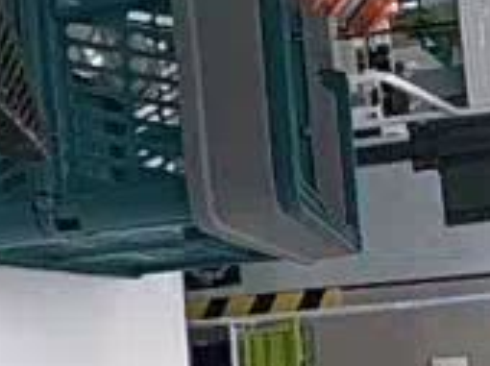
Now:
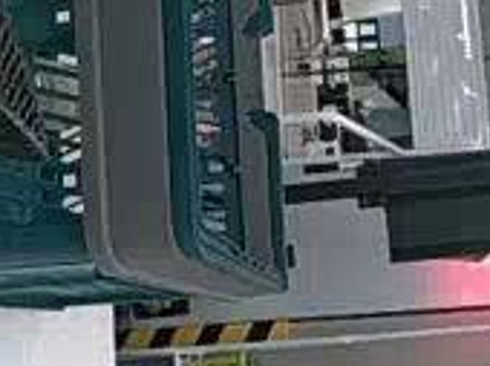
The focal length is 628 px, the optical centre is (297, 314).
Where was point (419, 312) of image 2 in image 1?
[471, 277]
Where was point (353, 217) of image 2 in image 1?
[404, 181]
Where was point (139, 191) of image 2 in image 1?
[240, 146]
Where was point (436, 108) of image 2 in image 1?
out of view
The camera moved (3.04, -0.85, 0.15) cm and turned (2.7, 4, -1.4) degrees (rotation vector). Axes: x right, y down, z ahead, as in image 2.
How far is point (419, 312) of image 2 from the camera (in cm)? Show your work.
In image 1: (471, 277)
Lens distortion: small
With the camera's turn undone = (471, 277) rotated by (-2.7, -4, 1.4) degrees = (425, 311)
Disparity in x = 425 - 419 = 6 px, too small to triangulate
Depth: about 233.4 cm
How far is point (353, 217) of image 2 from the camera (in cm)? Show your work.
In image 1: (404, 181)
Lens distortion: small
With the camera's turn undone = (404, 181) rotated by (-2.7, -4, 1.4) degrees = (361, 215)
Disparity in x = 361 - 353 = 8 px, too small to triangulate
Depth: about 237.0 cm
